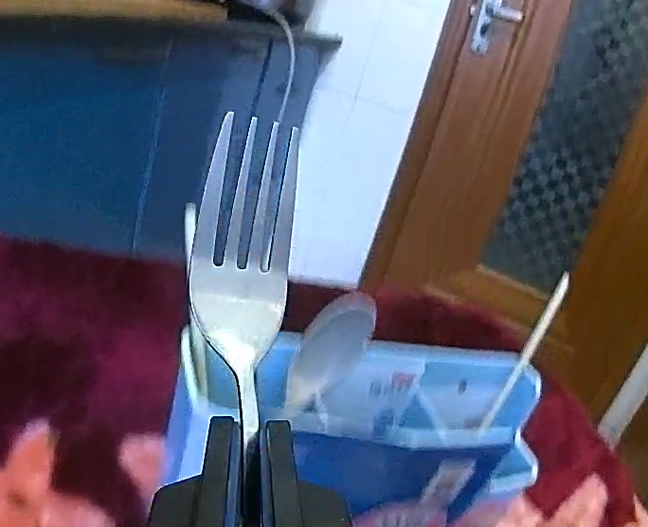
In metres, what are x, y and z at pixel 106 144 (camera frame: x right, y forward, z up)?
(-0.306, 0.780, 0.172)

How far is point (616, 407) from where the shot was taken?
61.64 inches

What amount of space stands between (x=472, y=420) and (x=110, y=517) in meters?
0.207

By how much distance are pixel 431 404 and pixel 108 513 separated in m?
0.183

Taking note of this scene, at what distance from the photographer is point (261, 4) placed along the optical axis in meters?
1.290

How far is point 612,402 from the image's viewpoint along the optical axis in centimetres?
157.7

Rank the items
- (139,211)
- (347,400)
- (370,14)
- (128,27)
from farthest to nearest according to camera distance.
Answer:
(370,14) > (139,211) > (128,27) > (347,400)

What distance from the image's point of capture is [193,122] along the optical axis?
1.005 m

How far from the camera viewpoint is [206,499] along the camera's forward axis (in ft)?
0.296

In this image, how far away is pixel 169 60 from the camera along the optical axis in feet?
2.772

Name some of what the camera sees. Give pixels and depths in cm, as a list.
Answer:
- wooden door [582, 109]: 137.1 cm
- steel fork [240, 306]: 12.8 cm

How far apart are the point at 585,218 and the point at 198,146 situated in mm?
1023

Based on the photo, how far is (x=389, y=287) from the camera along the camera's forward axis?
5.476ft

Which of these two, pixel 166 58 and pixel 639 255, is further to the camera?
pixel 639 255

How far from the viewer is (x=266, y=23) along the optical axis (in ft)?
3.706

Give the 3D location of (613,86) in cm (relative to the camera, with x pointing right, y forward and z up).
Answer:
(75.4, 132.9, 45.2)

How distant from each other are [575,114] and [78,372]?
138.9cm

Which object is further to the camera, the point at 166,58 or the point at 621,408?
the point at 621,408
